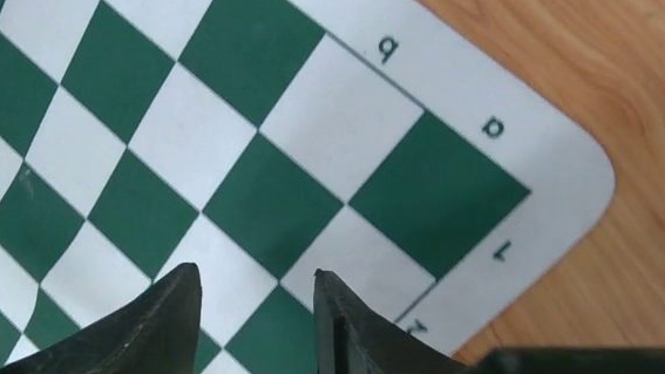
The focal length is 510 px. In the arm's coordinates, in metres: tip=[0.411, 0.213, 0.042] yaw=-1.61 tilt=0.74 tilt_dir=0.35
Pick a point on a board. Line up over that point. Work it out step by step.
Board: at (88, 113)
Spot straight below the gripper: (281, 255)
Error right in the image ≈ -0.076 m
Error up in the image ≈ 0.048 m
Image right, in the arm's axes = (cos(yaw), sin(yaw)) = (cos(-1.61), sin(-1.61)) = (-0.039, -0.999)
Image up, in the arm's axes = (-sin(yaw), cos(yaw)) = (0.999, -0.039)
Move = error right × image right + error up × image up = -0.076 × (-0.039, -0.999) + 0.048 × (0.999, -0.039) = (0.051, 0.074) m
New position = tip + move = (0.411, 0.213) + (0.051, 0.074) = (0.462, 0.287) m
Distance to move = √(0.051² + 0.074²) = 0.090 m
Lined up to begin with (within 0.02 m)? 0.090 ≥ 0.02, so no
